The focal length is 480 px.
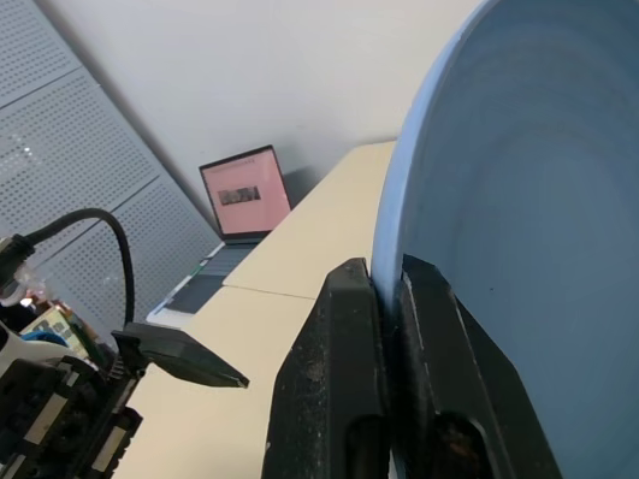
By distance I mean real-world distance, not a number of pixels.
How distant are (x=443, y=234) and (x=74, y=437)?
17.5 centimetres

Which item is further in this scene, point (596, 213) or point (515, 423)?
point (596, 213)

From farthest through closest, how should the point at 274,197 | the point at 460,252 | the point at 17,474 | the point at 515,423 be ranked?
the point at 274,197, the point at 17,474, the point at 460,252, the point at 515,423

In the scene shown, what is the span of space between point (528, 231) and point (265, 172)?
940mm

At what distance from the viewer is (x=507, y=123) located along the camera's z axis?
0.447 ft

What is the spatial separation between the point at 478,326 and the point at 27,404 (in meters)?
0.222

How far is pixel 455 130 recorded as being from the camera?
4.77 inches

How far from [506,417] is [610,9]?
0.134 meters

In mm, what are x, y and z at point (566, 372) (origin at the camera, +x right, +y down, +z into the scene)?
(78, 42, 150)

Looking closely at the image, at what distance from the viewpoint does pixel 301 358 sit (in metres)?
0.070

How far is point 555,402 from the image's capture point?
146 millimetres

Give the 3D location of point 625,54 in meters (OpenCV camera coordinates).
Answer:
(0.101, -0.061, 0.152)

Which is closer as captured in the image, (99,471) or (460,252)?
(460,252)

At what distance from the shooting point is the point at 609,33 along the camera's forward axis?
0.475 ft

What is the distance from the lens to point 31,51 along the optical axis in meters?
1.046

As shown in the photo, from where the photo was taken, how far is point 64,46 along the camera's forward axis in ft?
3.580

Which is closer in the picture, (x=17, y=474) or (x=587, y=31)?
(x=587, y=31)

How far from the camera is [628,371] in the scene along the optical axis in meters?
0.161

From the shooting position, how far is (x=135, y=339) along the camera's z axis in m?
0.211

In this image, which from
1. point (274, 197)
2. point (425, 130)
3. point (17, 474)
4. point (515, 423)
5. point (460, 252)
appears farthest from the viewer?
point (274, 197)

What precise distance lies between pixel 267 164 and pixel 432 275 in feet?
3.202

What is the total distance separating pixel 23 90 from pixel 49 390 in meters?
1.042

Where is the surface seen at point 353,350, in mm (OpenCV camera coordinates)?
(5, 15, 67)
